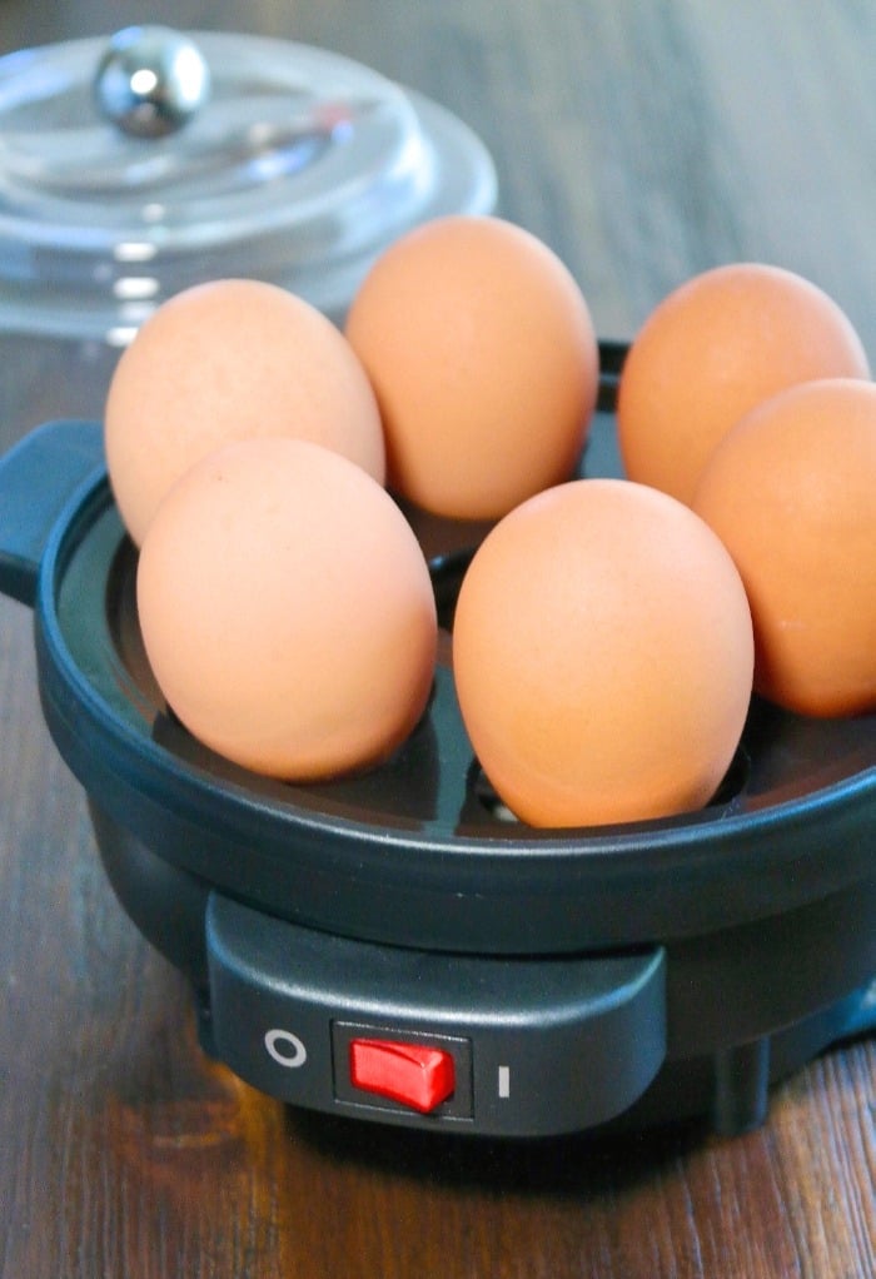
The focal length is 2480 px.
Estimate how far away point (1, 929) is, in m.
0.453
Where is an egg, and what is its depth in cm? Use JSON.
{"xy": [601, 656], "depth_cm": 35.7}
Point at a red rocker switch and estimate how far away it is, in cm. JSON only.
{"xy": [403, 1071], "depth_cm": 35.9}
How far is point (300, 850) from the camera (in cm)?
35.7
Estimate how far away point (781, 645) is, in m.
0.388
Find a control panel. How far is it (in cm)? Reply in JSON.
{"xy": [432, 1028], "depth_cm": 35.4}
